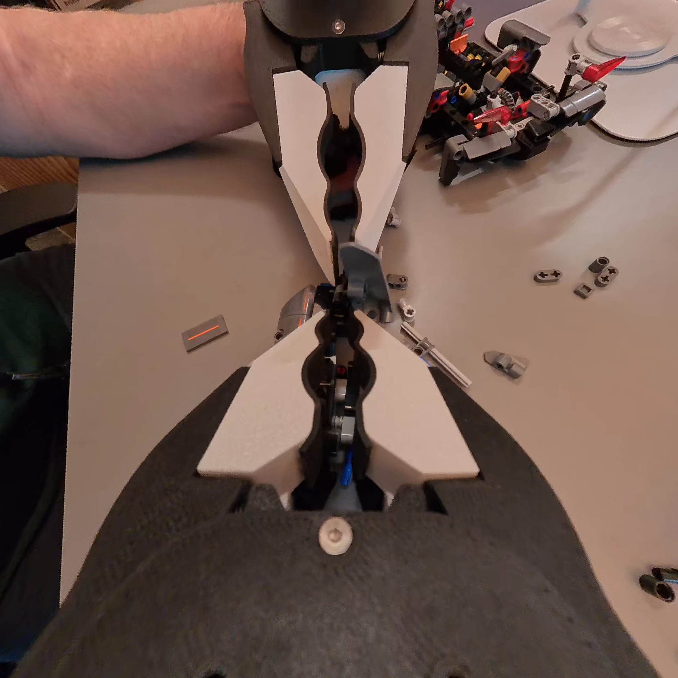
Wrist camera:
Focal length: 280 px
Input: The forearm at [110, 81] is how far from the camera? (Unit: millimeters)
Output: ~233 mm.
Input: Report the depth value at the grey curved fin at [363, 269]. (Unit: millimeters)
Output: ~131 mm.
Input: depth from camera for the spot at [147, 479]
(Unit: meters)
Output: ~0.061 m.
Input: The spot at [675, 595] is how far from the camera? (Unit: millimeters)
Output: ~119 mm.
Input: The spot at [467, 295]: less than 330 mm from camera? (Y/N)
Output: Y.
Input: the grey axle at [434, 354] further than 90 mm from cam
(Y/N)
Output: Y.
